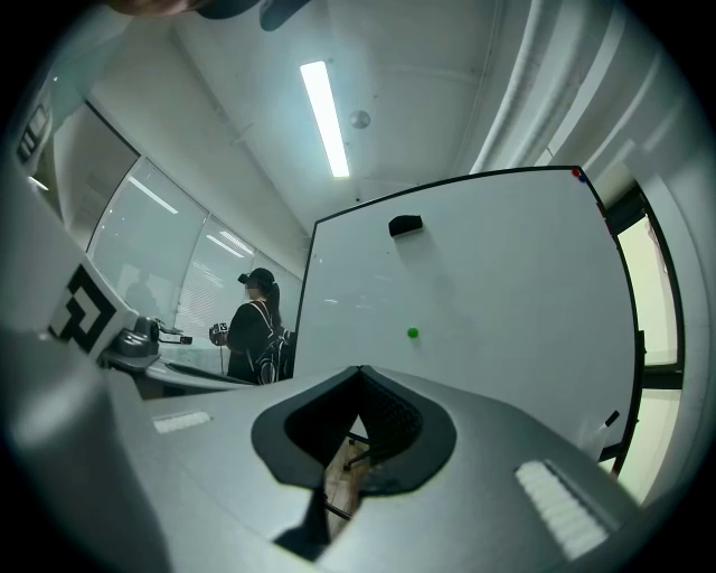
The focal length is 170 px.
Q1. Find any magnet and give the pixel. Not visible? Then just say "n/a".
A1. <414, 334>

